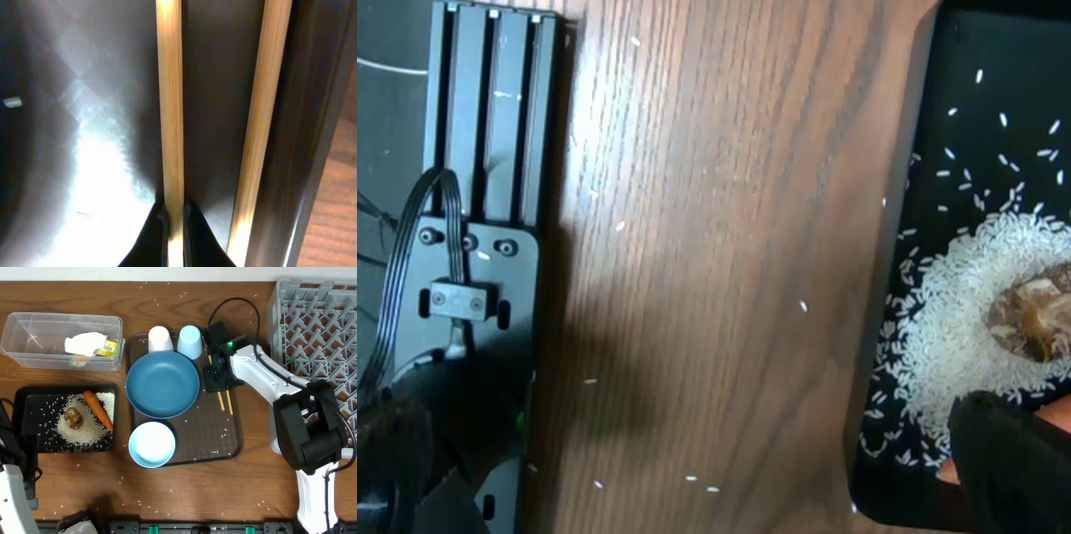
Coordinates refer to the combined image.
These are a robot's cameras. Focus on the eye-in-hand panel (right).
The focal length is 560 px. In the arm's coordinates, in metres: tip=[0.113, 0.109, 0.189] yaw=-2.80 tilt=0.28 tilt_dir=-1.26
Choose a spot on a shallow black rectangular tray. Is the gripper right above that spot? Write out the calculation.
Shallow black rectangular tray: pixel (925, 177)
Spot straight below the gripper: (688, 225)
Offset right in the image ≈ 0.122 m
Offset up in the image ≈ 0.028 m
Image right, in the arm's axes = (cos(yaw), sin(yaw)) = (cos(-2.80), sin(-2.80)) = (-0.942, -0.335)
Image up, in the arm's axes = (-sin(yaw), cos(yaw)) = (0.335, -0.942)
Move = offset right × image right + offset up × image up = 0.122 × (-0.942, -0.335) + 0.028 × (0.335, -0.942) = (-0.106, -0.067) m
Goal = tip + move = (0.113, 0.109) + (-0.106, -0.067) = (0.007, 0.042) m
Distance to move = √((-0.106)² + (-0.067)²) = 0.125 m
Lined up (within 0.02 m)? 0.125 ≥ 0.02, so no
